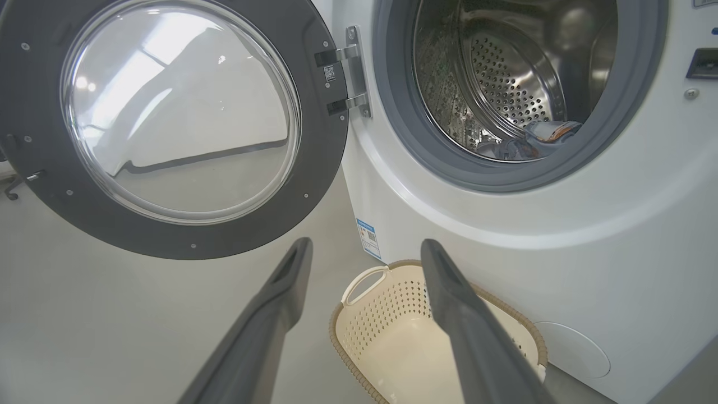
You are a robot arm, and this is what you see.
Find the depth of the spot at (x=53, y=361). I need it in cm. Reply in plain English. Measured from the camera, the spot at (x=53, y=361) is 57.9 cm away.
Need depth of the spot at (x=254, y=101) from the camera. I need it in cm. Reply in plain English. The spot at (x=254, y=101) sits 39.2 cm from the camera.
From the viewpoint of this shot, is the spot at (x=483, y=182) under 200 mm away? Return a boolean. False
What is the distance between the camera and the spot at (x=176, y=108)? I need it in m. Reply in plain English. The spot at (x=176, y=108) has a depth from the camera of 0.356 m.
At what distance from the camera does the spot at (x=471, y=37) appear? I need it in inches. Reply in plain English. From the viewpoint of this photo, the spot at (x=471, y=37) is 22.5 in away.
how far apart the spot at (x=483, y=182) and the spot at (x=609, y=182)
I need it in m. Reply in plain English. In the real scene, the spot at (x=483, y=182) and the spot at (x=609, y=182) are separated by 0.137 m, point to point.
